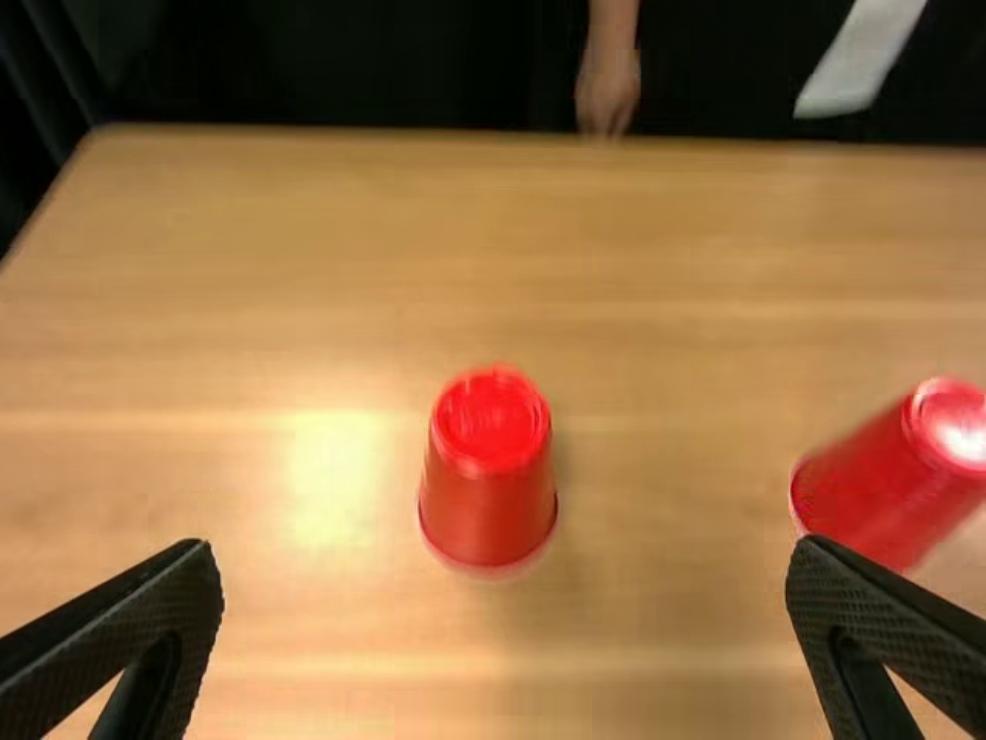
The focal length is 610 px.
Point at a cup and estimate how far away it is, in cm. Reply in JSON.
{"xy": [487, 504], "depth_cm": 32.2}
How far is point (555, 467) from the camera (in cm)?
42.2
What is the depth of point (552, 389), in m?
0.459
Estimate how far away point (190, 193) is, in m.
0.568
